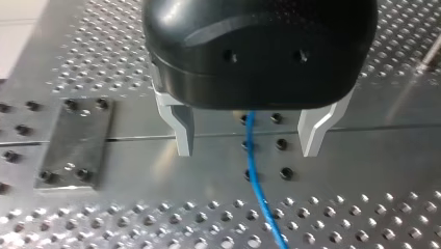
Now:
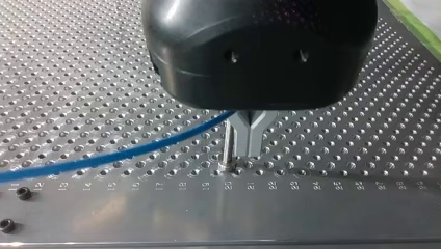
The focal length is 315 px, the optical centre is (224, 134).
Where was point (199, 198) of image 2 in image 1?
[413, 92]
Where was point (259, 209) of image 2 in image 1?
out of view
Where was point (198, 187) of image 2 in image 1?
[408, 84]
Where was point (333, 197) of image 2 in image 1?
out of view
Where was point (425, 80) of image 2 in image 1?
out of view
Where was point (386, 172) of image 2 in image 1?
out of view
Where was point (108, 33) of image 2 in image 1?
out of view
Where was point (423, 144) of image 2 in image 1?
out of view
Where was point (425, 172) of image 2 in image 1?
out of view
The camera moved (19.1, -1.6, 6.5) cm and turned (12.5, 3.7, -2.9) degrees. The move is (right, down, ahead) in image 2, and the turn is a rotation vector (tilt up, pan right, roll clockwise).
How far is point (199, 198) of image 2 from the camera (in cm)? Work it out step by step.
In image 1: (413, 92)
Lens distortion: small
Without the rotation = (413, 92) rotated by (-12.5, -3.7, 2.9) degrees = (386, 170)
Disparity in x = 386 - 199 = 187 px
Pixels from centre = 386 - 224 = 162 px
Depth = (focal length × move right - pixels from centre × move ahead) / disparity = (315 × 19.1 - 162 × 6.5) / 187 = (6016.5 - 1053) / 187 = 4963.5 / 187 = 26.5 cm
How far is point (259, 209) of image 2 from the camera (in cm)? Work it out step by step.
In image 1: out of view, so can't triangulate
Depth ≈ 26.3 cm
